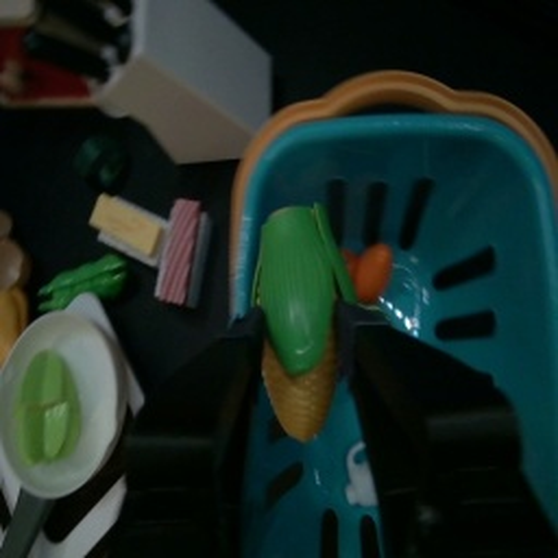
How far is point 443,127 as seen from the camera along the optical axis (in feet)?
0.681

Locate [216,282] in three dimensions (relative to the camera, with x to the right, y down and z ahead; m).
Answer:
(-0.064, 0.004, 0.344)

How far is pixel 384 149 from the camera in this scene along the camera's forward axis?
22.6 cm

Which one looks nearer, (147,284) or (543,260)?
(543,260)

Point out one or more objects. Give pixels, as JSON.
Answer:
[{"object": "corn", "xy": [295, 328]}]

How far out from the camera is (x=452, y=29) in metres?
0.338

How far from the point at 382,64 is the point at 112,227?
0.298 m

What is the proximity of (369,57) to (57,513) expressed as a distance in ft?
1.442

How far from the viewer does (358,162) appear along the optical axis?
237 millimetres

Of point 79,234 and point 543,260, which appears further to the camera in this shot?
point 79,234

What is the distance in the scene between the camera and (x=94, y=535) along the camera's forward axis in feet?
0.965

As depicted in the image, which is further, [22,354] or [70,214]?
[70,214]

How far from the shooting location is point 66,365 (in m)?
0.313

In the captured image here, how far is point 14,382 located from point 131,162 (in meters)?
0.199

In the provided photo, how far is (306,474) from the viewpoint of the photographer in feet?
0.978

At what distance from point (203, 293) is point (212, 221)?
0.057 metres

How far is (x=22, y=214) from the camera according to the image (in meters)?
0.399

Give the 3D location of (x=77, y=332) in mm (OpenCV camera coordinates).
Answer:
(-188, 38, 313)
